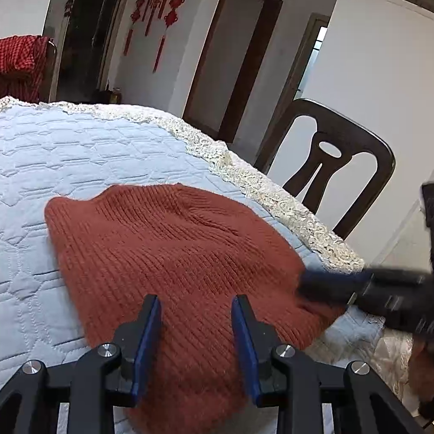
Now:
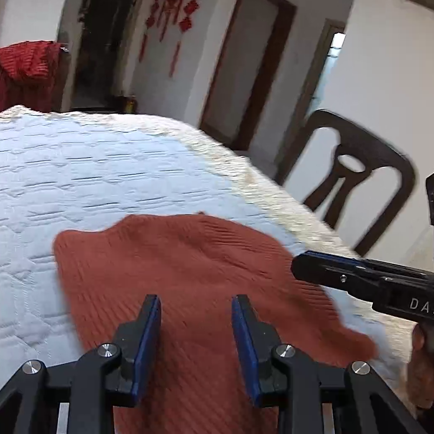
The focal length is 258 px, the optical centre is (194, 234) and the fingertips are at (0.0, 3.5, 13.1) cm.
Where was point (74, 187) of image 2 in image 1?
[63, 167]
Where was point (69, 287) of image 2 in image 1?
[59, 248]
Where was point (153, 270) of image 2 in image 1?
[137, 230]
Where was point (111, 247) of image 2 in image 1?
[98, 212]
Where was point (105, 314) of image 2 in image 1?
[92, 270]
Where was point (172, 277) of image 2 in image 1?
[155, 236]
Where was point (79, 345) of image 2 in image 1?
[68, 299]
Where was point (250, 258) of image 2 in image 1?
[225, 220]
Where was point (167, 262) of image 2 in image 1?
[149, 224]
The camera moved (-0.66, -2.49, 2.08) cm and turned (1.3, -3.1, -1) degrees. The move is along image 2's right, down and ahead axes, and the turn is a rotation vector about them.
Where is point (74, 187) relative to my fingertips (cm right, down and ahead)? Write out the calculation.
Match in image 1: (63, 167)
Lens distortion: too large to triangulate
Depth by eye ≈ 27.5 cm
Right of the camera ≈ -14.0 cm
Down from the camera ≈ -5.5 cm
Offset = (right, down, depth) - fingertips = (-14.0, -5.5, 27.5) - (0.0, 3.5, 13.1) = (-14.0, -9.0, 14.4) cm
Would closing now pinch that exact spot? no
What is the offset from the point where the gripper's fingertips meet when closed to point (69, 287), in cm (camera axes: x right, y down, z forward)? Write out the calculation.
Match in image 1: (59, 248)
Lens distortion: too large to triangulate
Depth by eye ≈ 15.4 cm
Right of the camera ≈ -8.3 cm
Down from the camera ≈ 3.5 cm
Offset = (right, down, depth) - fingertips = (-8.3, 3.5, 15.4) - (0.0, 3.5, 13.1) = (-8.3, 0.0, 2.3) cm
Would closing now pinch that exact spot? no
